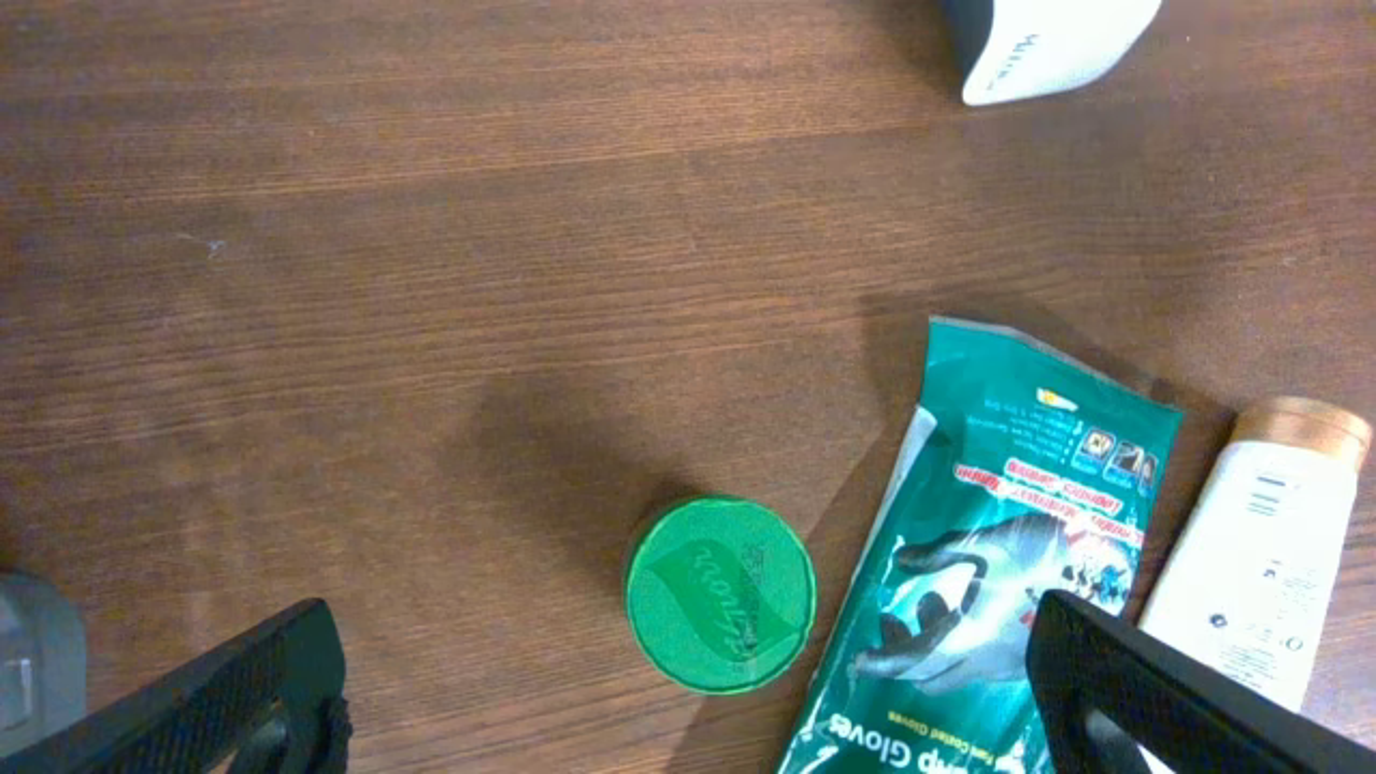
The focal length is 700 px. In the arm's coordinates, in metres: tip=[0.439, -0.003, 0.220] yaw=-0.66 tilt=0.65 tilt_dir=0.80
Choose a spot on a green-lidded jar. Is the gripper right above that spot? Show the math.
Green-lidded jar: pixel (719, 566)
Going straight down, the gripper lands at: (650, 567)
Offset right in the picture ≈ 0.024 m
Offset up in the picture ≈ 0.001 m
Picture right, in the arm's axes = (cos(yaw), sin(yaw)) = (cos(-0.66), sin(-0.66)) = (0.790, -0.613)
Picture up, in the arm's axes = (-sin(yaw), cos(yaw)) = (0.613, 0.790)
Move = offset right × picture right + offset up × picture up = 0.024 × (0.790, -0.613) + 0.001 × (0.613, 0.790) = (0.020, -0.014) m
Target = tip + move = (0.439, -0.003) + (0.020, -0.014) = (0.459, -0.017) m
Distance to move = √(0.020² + (-0.014)²) = 0.024 m
Lined up (within 0.02 m)? 0.024 ≥ 0.02, so no
